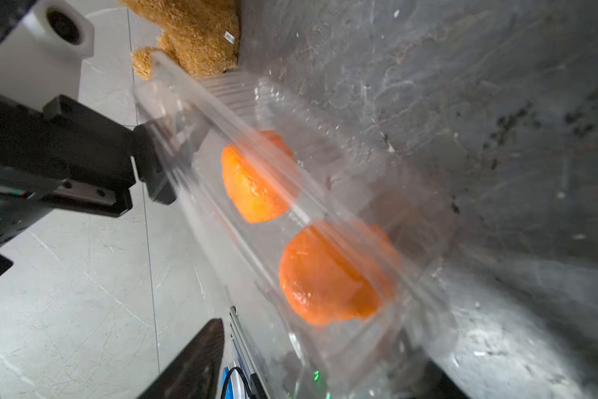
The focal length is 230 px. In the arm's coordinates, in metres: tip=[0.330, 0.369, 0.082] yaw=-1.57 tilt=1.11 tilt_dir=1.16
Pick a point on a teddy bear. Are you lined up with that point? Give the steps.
Teddy bear: at (193, 13)
Where the gripper would land if it went straight down: (417, 291)
Gap right in the image ≈ -0.286 m
Gap up in the image ≈ 0.256 m
Image right, in the arm's axes = (cos(yaw), sin(yaw)) = (cos(-1.57), sin(-1.57)) = (0.001, -1.000)
Image up, in the arm's axes = (-sin(yaw), cos(yaw)) = (1.000, 0.001)
Move = gap right × image right + gap up × image up = -0.286 × (0.001, -1.000) + 0.256 × (1.000, 0.001) = (0.256, 0.286) m
Target = tip + move = (0.330, 0.369) + (0.256, 0.286) = (0.586, 0.655) m
Length of the move = √(0.256² + 0.286²) = 0.384 m
Lined up (within 0.02 m)? 0.384 ≥ 0.02, so no
